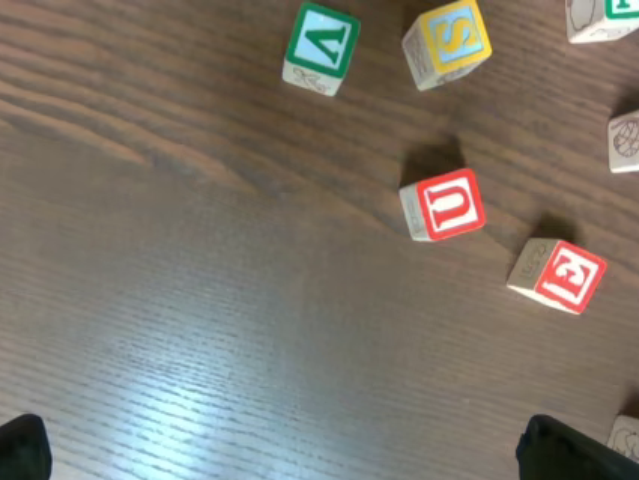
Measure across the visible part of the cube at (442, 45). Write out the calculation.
Real span ≈ 3.9 cm
Edges: (406, 58), (484, 30)
Span in pixels = √((484 - 406)² + (58 - 30)²) = 83 px
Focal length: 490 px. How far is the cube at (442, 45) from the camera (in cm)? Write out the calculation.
Depth = focal length × real span / span in pixels = 490 × 3.9 / 83 = 23.0 cm
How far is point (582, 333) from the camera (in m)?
0.280
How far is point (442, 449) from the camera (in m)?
0.283
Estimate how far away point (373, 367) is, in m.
0.278
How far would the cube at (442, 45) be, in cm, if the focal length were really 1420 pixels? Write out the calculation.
Depth = focal length × real span / span in pixels = 1420 × 3.9 / 83 = 66.7 cm
